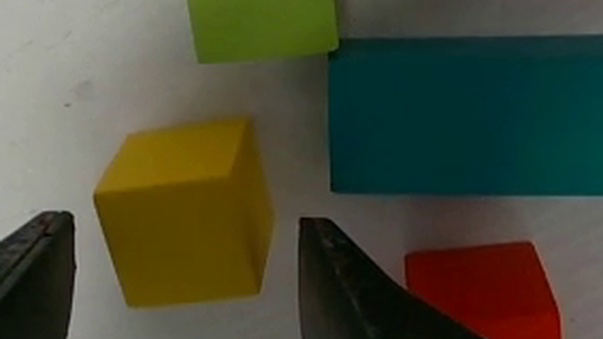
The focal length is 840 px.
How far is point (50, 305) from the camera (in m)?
0.13
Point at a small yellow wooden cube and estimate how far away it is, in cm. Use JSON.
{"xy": [182, 212], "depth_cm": 14.2}
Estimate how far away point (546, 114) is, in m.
0.14
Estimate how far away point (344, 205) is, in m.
0.17
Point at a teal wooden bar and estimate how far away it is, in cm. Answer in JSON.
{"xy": [565, 116], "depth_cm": 13.8}
